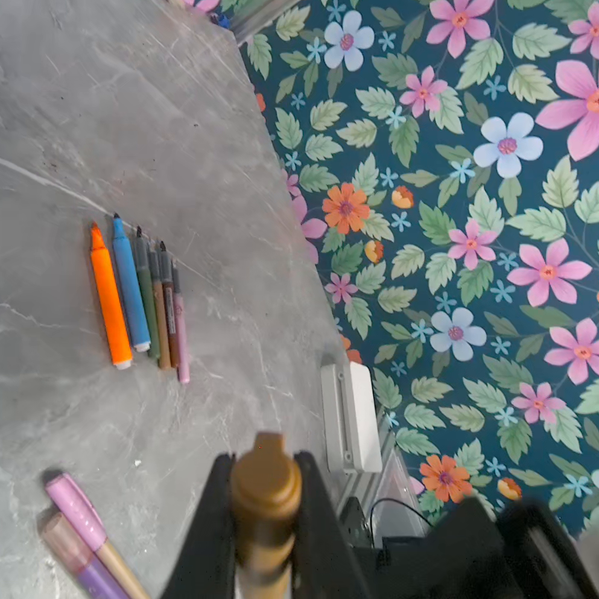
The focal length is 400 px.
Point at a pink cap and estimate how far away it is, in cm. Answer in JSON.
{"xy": [64, 491], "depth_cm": 27.9}
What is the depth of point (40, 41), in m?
0.38
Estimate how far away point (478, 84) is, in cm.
61.5
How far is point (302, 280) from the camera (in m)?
0.67
